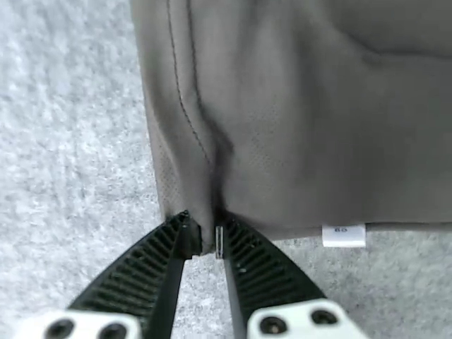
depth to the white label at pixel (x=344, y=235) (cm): 13.8
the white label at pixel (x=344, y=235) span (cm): 1.8
